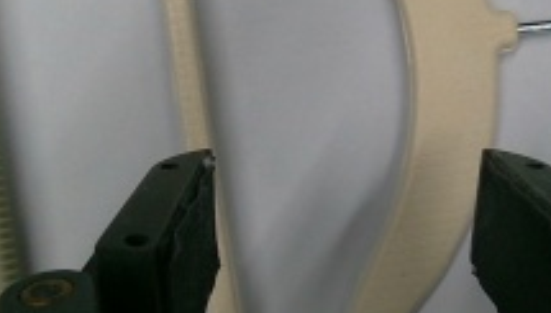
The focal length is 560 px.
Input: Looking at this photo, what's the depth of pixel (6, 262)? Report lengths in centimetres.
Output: 13.5 centimetres
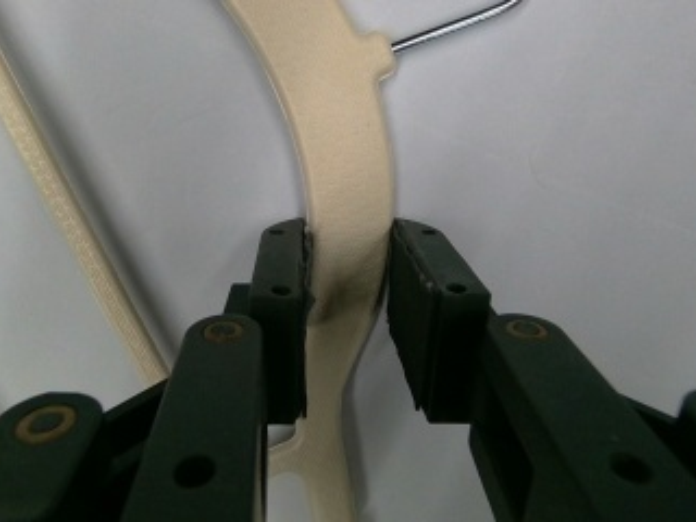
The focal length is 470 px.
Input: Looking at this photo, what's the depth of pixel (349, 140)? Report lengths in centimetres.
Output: 8.5 centimetres
